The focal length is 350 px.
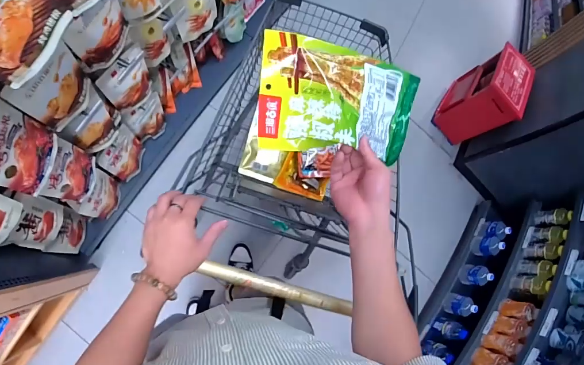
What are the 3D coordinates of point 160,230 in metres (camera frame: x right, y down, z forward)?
(-0.188, 0.069, 0.483)

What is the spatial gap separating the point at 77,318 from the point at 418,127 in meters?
2.016

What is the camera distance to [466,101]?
156.5 cm

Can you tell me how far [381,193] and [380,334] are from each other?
7.45 inches

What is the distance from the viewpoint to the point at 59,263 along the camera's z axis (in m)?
1.173

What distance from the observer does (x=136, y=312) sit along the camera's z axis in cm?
42.6

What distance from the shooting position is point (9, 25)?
1.131ft

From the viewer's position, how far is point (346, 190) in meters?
0.508

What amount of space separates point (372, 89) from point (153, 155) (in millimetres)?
1071

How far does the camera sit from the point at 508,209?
1.510 meters

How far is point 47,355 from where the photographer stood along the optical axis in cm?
126.8

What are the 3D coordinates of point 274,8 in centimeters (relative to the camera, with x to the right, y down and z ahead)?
(-2.1, -52.1, 98.0)

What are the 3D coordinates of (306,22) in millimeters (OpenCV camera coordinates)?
(77, -513, 1073)

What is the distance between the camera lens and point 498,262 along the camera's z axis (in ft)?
4.681

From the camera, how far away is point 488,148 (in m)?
1.587
